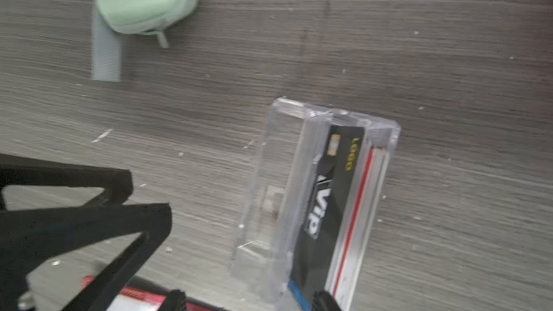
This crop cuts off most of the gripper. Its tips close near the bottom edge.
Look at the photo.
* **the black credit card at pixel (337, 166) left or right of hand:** right
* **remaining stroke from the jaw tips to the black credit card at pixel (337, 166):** 0.072 m
